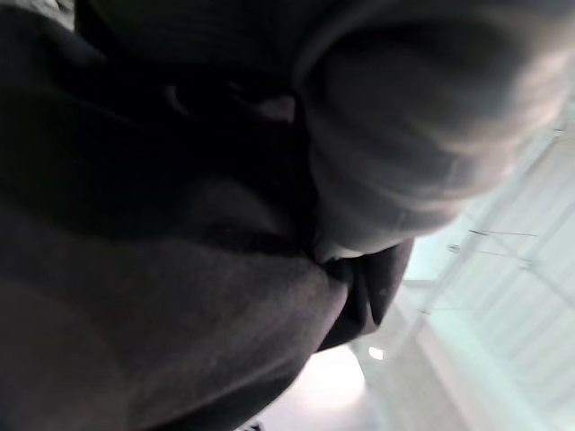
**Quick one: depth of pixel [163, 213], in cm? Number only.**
7.2

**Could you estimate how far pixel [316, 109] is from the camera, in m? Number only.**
0.064

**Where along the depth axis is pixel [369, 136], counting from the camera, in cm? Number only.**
6.1

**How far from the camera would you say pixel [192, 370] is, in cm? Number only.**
7.0

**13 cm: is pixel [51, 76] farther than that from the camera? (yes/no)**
no

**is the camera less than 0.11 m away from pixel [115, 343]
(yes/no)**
yes

